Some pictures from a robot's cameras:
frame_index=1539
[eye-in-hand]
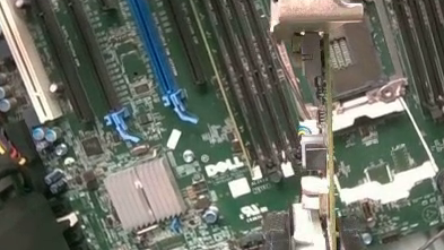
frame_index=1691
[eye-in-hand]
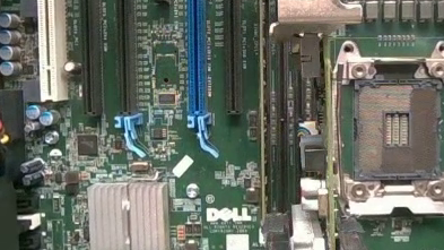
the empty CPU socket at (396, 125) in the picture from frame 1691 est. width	5 cm
